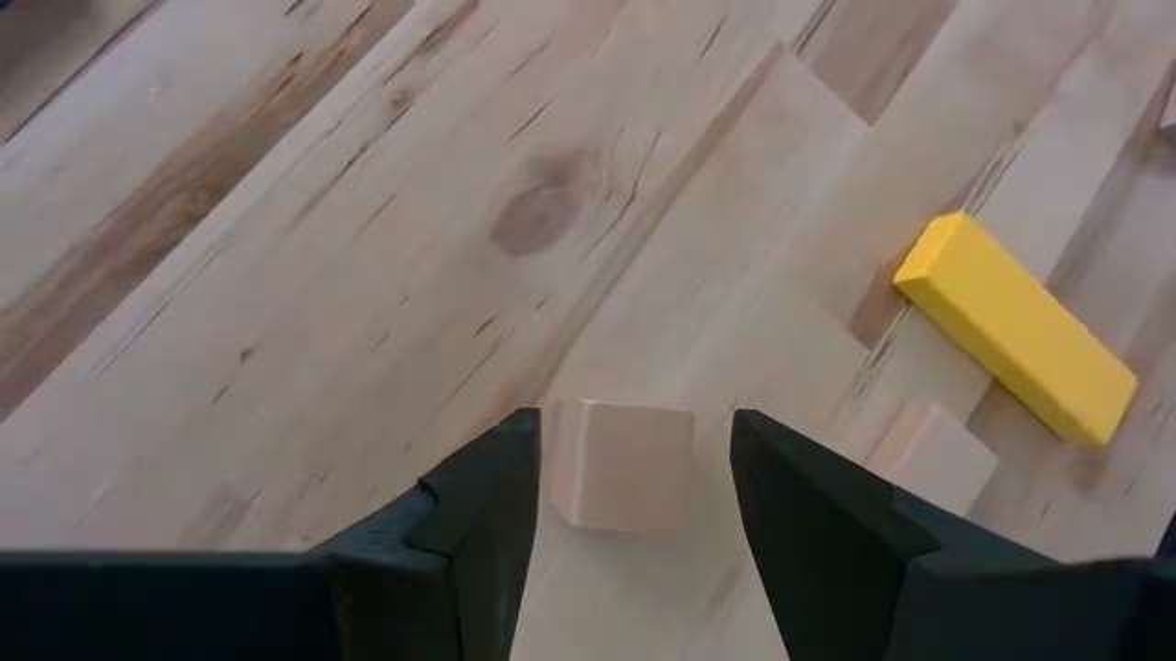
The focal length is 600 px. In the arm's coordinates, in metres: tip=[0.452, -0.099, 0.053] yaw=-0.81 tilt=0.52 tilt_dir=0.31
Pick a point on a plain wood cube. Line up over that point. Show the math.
Plain wood cube: at (623, 465)
Where the gripper would land: (596, 431)
Offset right in the image ≈ 0.007 m
Offset up in the image ≈ -0.008 m
Image right, in the arm's axes = (cos(yaw), sin(yaw)) = (cos(-0.81), sin(-0.81)) = (0.689, -0.724)
Image up, in the arm's axes = (-sin(yaw), cos(yaw)) = (0.724, 0.689)
Move = offset right * image right + offset up * image up = 0.007 * (0.689, -0.724) + (-0.008) * (0.724, 0.689) = (-0.001, -0.011) m
Target = tip + move = (0.452, -0.099) + (-0.001, -0.011) = (0.451, -0.110) m
Distance to move = sqrt((-0.001)^2 + (-0.011)^2) = 0.011 m
Lined up to begin with (within 0.02 m)? 0.011 < 0.02, so yes
